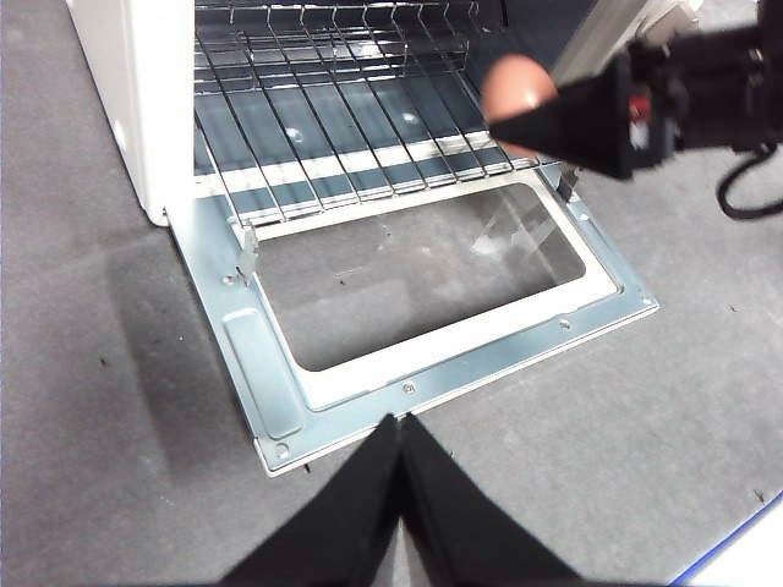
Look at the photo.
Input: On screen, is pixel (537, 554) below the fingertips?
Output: Yes.
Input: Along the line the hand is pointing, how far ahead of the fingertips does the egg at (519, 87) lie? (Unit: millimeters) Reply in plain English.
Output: Along the gripper's pointing direction, the egg at (519, 87) lies ahead of the fingertips by 238 mm.
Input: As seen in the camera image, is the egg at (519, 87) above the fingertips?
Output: Yes.
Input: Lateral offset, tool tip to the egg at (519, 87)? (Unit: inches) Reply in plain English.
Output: The arm's lateral step to align the jaws with the egg at (519, 87) is 2.7 in right.
